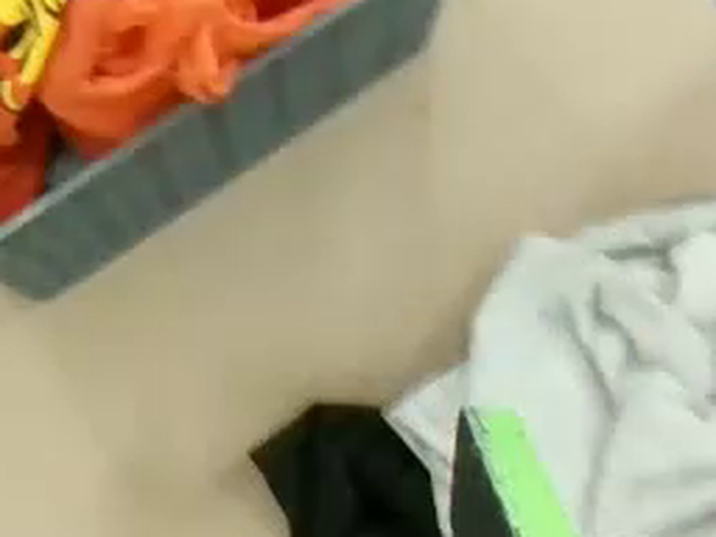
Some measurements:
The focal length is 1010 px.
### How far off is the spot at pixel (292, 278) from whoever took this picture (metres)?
Approx. 0.539 m.

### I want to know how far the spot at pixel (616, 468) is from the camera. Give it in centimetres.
Approx. 44.4 cm.

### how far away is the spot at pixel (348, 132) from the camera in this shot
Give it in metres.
Approx. 0.561 m.

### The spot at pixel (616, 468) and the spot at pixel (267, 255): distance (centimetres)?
Approx. 21.5 cm.

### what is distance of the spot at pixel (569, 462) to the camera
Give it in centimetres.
Approx. 45.2 cm.

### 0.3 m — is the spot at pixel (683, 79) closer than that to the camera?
No.

